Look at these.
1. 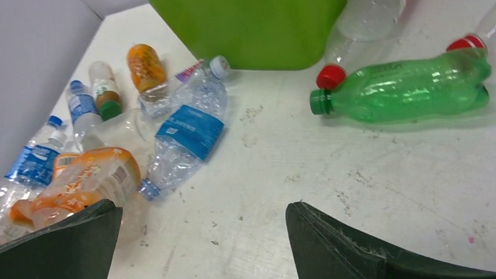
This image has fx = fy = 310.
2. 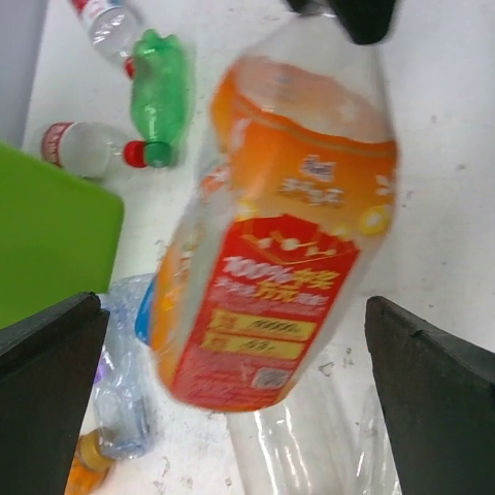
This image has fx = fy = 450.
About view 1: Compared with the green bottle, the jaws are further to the left in the image.
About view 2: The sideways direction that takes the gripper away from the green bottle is right.
